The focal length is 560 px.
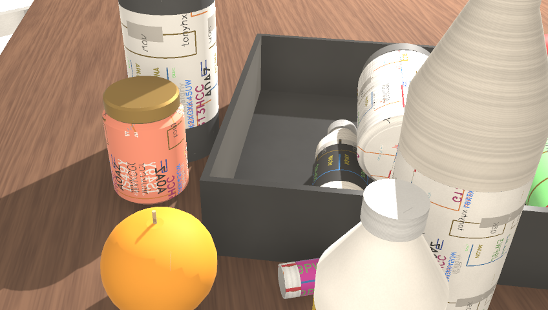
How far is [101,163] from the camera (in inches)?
22.10

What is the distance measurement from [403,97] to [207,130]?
20.5cm

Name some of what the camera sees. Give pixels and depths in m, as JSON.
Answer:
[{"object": "jar", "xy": [146, 139], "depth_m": 0.463}]

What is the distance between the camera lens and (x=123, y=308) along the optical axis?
37.1cm

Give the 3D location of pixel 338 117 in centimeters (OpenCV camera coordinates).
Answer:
(7.5, -4.4, 64.6)

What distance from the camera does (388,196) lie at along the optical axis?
0.253m

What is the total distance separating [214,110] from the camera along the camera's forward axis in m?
0.562

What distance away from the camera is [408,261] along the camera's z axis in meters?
0.252

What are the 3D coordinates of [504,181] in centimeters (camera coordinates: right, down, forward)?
(11.8, 1.4, 28.4)

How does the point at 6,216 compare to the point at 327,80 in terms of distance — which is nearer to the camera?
the point at 6,216

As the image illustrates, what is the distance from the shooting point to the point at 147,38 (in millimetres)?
491

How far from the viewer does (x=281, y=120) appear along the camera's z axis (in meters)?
0.636

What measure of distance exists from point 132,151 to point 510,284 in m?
0.323

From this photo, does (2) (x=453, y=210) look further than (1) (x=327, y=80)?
No

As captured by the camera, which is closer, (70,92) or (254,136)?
(254,136)

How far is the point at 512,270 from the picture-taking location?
0.428 m

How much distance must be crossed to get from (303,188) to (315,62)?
0.294 m

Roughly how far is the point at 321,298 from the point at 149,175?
10.03 inches
